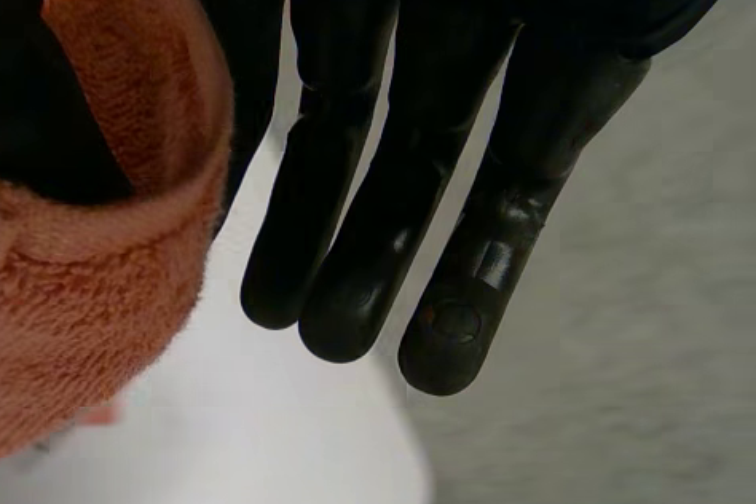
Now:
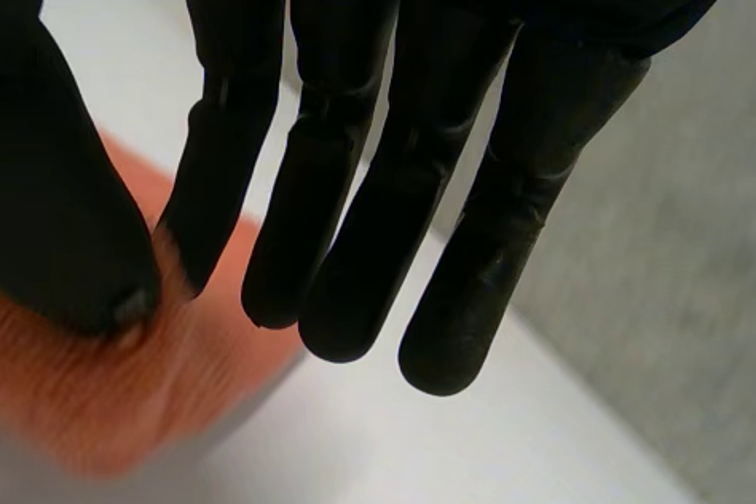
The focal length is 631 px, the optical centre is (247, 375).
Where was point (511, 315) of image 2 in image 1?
hidden
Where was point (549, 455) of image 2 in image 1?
[258, 342]
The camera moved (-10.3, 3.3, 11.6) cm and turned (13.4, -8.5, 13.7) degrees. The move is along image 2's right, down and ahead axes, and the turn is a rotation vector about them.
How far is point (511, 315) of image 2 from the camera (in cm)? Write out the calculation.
Match in image 1: hidden, so can't triangulate
Depth ≈ 62.0 cm
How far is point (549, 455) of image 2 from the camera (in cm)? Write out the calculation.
Match in image 1: (258, 342)
Lens distortion: small
With the camera's turn undone = (258, 342) rotated by (-13.4, 8.5, -13.7) degrees = (363, 477)
Shift in x = 363 - 549 = -186 px
Pixels from centre = 363 - 247 = 116 px
Depth = (focal length × move right - pixels from centre × move ahead) / shift = (631 × (-10.3) - 116 × 11.6) / (-186) = (-6499.3 - 1345.6) / (-186) = -7844.9 / (-186) = 42.2 cm
